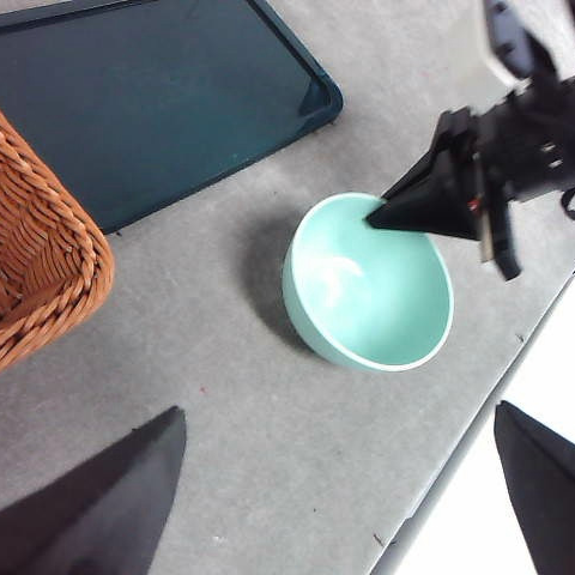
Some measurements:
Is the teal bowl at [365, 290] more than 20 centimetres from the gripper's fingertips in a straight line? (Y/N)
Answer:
Y
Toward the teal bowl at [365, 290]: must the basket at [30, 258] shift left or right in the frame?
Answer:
right
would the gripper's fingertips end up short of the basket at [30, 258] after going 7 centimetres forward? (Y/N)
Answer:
Y
